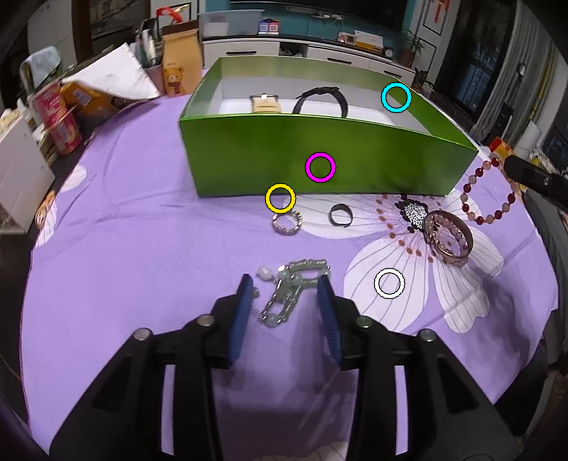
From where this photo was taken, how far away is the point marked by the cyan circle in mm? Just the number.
275

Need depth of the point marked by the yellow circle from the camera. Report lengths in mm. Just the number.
179

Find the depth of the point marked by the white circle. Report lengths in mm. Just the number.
144

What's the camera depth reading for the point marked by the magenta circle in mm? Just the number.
160

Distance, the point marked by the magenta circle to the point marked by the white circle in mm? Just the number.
102

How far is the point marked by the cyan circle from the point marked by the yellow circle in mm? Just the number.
277

